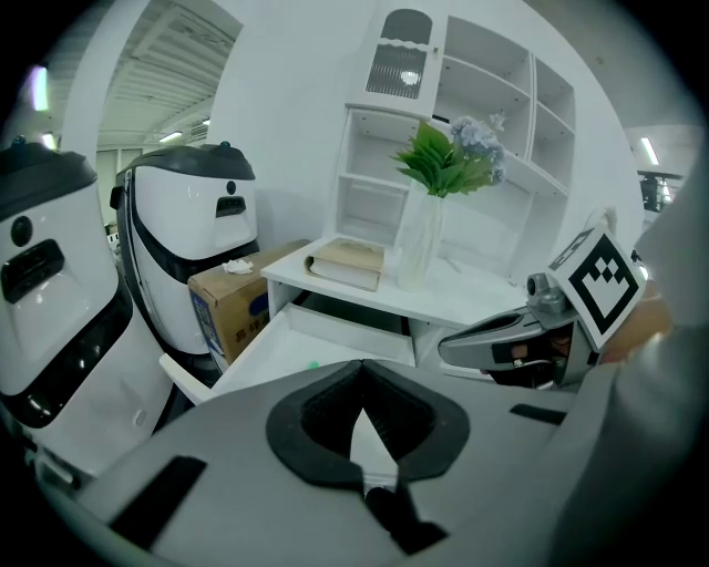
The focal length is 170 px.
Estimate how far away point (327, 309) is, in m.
0.567
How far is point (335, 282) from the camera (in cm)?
34.4
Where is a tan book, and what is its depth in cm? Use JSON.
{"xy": [350, 263], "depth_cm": 33.2}
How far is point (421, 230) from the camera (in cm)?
30.9
